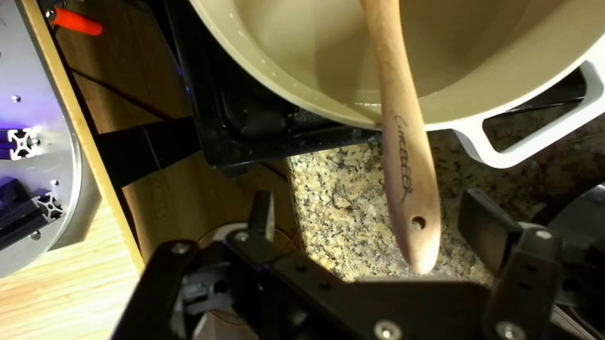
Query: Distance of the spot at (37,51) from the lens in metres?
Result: 0.308 m
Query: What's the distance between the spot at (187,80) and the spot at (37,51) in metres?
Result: 0.142 m
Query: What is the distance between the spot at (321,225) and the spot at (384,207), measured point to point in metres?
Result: 0.070 m
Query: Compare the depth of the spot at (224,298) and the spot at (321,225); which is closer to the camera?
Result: the spot at (224,298)
